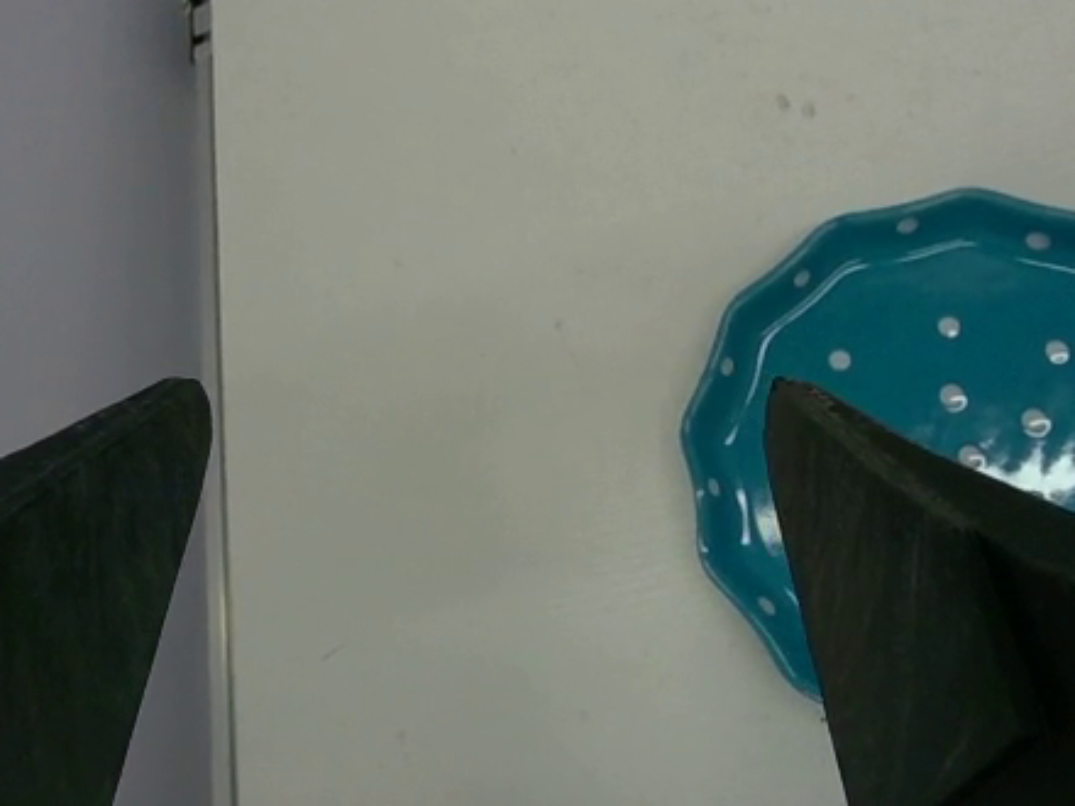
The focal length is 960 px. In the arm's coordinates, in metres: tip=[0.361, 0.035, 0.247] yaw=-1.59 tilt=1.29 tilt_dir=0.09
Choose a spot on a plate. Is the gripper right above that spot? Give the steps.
Plate: at (1027, 338)
Spot straight below the gripper: (727, 559)
Gap right in the image ≈ 0.113 m
Gap up in the image ≈ 0.072 m
Image right, in the arm's axes = (cos(yaw), sin(yaw)) = (cos(-1.59), sin(-1.59)) = (-0.019, -1.000)
Image up, in the arm's axes = (-sin(yaw), cos(yaw)) = (1.000, -0.019)
Move = gap right · image right + gap up · image up = 0.113 · (-0.019, -1.000) + 0.072 · (1.000, -0.019) = (0.070, -0.114) m
Goal = tip + move = (0.361, 0.035) + (0.070, -0.114) = (0.431, -0.079) m
Length of the move = √(0.070² + (-0.114)²) = 0.134 m
Lined up (within 0.02 m)? 0.134 ≥ 0.02, so no
